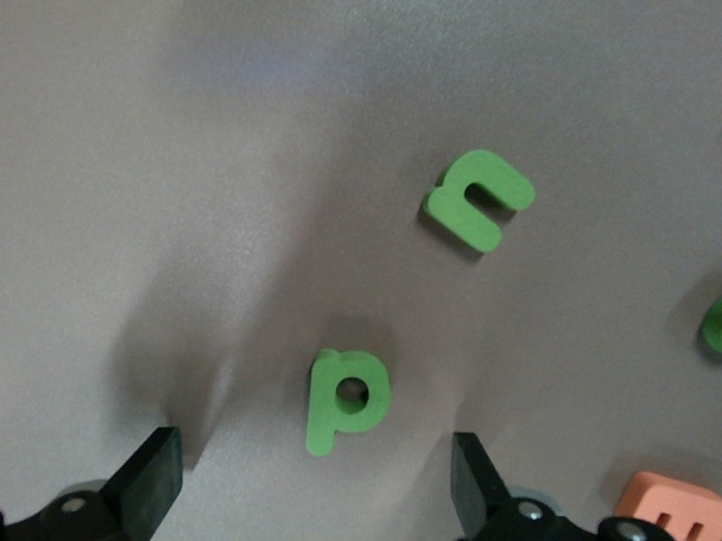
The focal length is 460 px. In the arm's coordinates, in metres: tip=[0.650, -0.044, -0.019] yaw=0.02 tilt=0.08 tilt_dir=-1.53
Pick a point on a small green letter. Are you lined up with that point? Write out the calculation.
Small green letter: at (333, 414)
Going straight down, the gripper lands at: (316, 454)
Gap right in the image ≈ 0.006 m
Gap up in the image ≈ 0.025 m
Image right, in the arm's axes = (cos(yaw), sin(yaw)) = (cos(0.02), sin(0.02)) = (1.000, 0.020)
Image up, in the arm's axes = (-sin(yaw), cos(yaw)) = (-0.020, 1.000)
Move = gap right * image right + gap up * image up = 0.006 * (1.000, 0.020) + 0.025 * (-0.020, 1.000) = (0.005, 0.025) m
Goal = tip + move = (0.650, -0.044) + (0.005, 0.025) = (0.655, -0.019) m
Length of the move = sqrt(0.005^2 + 0.025^2) = 0.025 m
Lined up (within 0.02 m)? 0.025 >= 0.02, so no
